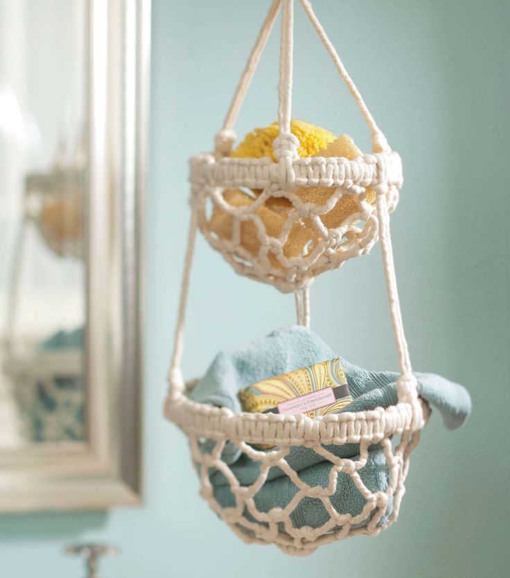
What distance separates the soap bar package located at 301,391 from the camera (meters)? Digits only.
1.23
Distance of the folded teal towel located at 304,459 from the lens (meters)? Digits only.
1.21
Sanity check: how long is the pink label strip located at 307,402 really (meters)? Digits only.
0.06
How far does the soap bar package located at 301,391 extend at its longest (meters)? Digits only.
0.11
